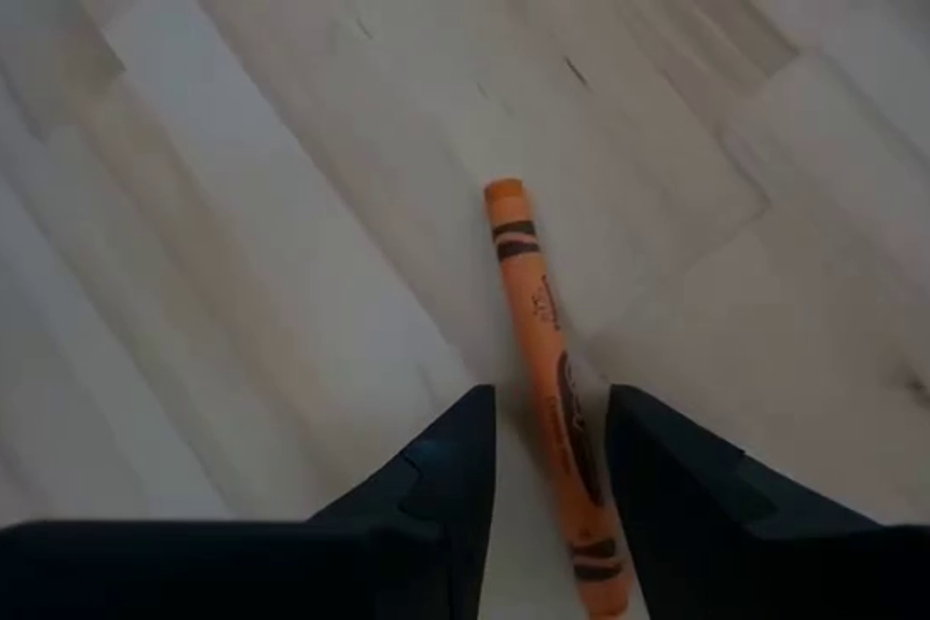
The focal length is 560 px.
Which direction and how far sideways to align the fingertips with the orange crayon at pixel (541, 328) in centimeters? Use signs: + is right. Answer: -0.3
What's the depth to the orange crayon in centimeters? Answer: 9.9
